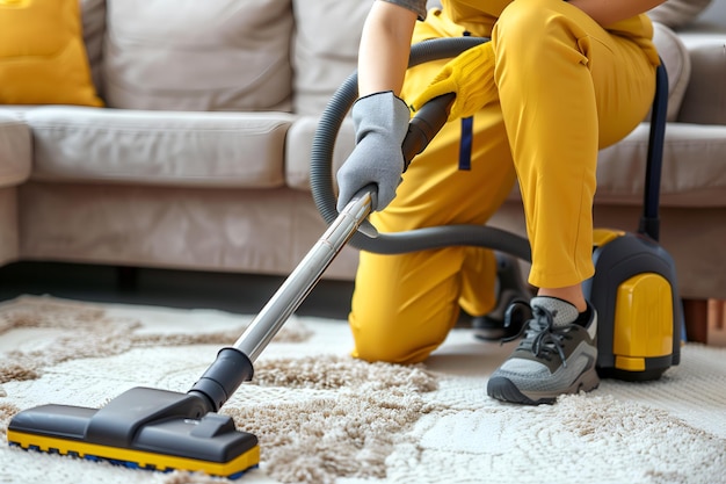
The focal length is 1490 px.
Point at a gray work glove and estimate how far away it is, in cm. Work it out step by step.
Pixel: (375, 149)
Edge pixels: (341, 210), (389, 91)
Apparent size = sqrt((389 - 341)^2 + (210 - 91)^2) = 128 px
Actual size: about 19.7 cm
Distance = focal length * actual size / apparent size = 1490 * 19.7 / 128 = 229.3 cm
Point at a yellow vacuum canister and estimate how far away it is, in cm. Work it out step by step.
Pixel: (634, 306)
Edge pixels: (625, 232), (644, 380)
Apparent size = sqrt((644 - 625)^2 + (380 - 232)^2) = 149 px
Actual size: about 26.5 cm
Distance = focal length * actual size / apparent size = 1490 * 26.5 / 149 = 265.0 cm
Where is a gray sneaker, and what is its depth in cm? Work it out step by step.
Pixel: (549, 356)
Edge pixels: (509, 401), (593, 308)
Apparent size = sqrt((593 - 509)^2 + (401 - 308)^2) = 125 px
Actual size: about 21.0 cm
Distance = focal length * actual size / apparent size = 1490 * 21.0 / 125 = 250.3 cm
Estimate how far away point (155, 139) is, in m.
3.25
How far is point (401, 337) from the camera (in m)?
2.75
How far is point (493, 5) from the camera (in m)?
2.64
